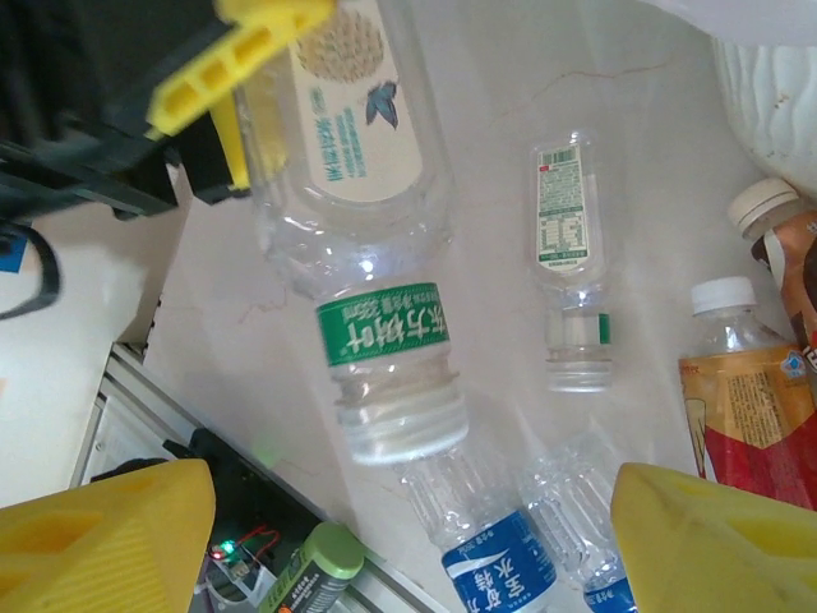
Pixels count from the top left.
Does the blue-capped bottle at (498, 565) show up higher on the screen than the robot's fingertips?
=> no
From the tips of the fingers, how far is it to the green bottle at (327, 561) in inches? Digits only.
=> 13.6
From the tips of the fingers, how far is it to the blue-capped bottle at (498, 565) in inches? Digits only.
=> 9.7
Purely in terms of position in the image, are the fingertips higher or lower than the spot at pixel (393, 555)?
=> higher
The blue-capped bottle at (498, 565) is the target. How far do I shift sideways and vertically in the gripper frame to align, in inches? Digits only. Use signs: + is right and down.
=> (2.1, 8.0)
